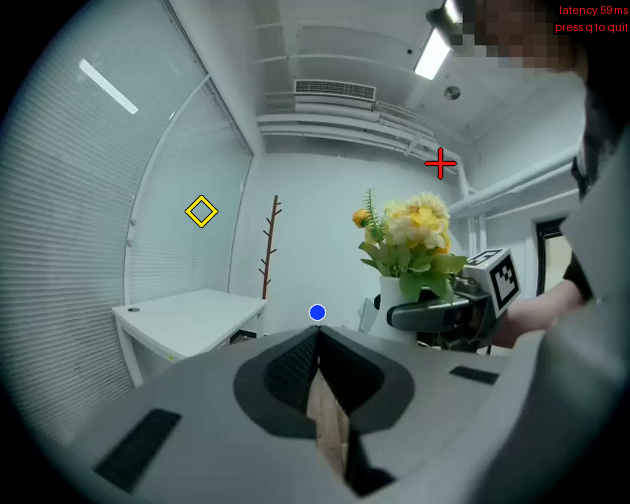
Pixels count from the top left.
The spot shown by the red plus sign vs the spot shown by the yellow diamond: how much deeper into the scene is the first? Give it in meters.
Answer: 0.6
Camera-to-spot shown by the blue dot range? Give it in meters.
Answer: 1.6
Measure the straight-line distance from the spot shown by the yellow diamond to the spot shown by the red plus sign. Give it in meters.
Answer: 2.8
